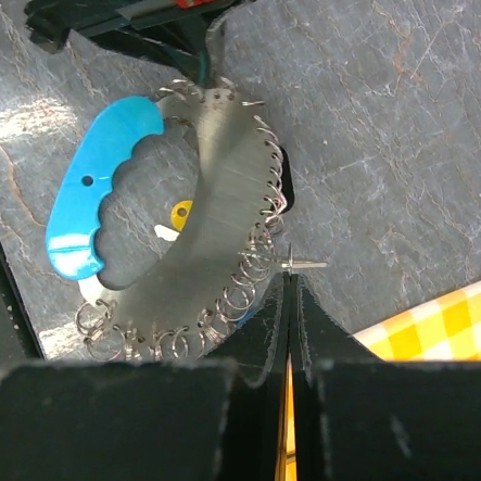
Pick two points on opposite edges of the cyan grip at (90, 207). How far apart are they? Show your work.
Physical span ≈ 11.7 cm
Endpoints: (61, 274), (139, 95)
Span in pixels = √((139 − 61)² + (274 − 95)²) = 195 px
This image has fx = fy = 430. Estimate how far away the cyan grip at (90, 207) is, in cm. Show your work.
Distance = focal length × physical span ÷ span in pixels = 430 × 11.7 ÷ 195 = 25.8 cm
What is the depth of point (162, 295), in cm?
27.6
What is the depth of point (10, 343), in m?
0.247
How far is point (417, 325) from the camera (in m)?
0.332
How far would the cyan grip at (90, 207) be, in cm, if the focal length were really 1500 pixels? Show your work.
Distance = focal length × physical span ÷ span in pixels = 1500 × 11.7 ÷ 195 = 90.0 cm
